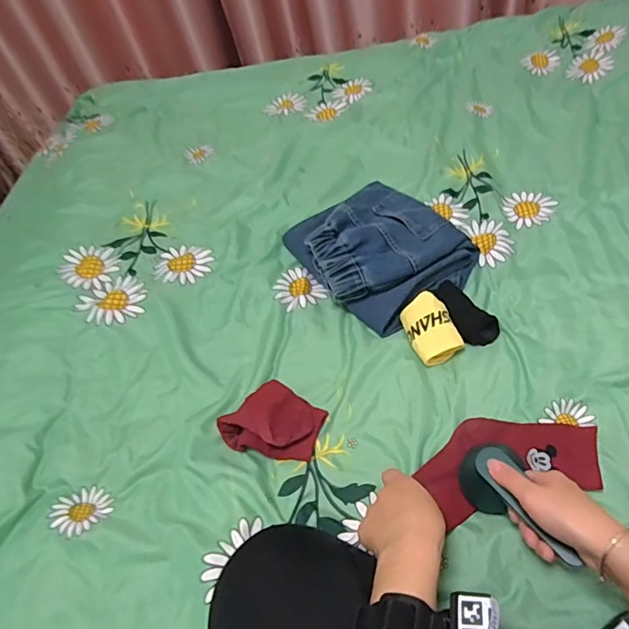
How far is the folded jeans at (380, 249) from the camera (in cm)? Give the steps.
Opposite edges: (299, 222), (400, 329)
True size ≈ 22.8 cm
Size in the image = √((400 - 299)² + (329 - 222)²) = 147 px
Focal length ≈ 490 px
Depth = focal length × true size / size in the image = 490 × 22.8 / 147 = 76.0 cm
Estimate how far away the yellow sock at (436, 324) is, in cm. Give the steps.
Opposite edges: (415, 297), (448, 360)
True size ≈ 9.7 cm
Size in the image = √((448 - 415)² + (360 - 297)²) = 71 px
Depth = focal length × true size / size in the image = 490 × 9.7 / 71 = 66.9 cm
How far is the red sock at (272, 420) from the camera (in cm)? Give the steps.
Opposite edges: (218, 418), (314, 453)
True size ≈ 12.4 cm
Size in the image = √((314 - 218)² + (453 - 418)²) = 102 px
Depth = focal length × true size / size in the image = 490 × 12.4 / 102 = 59.6 cm
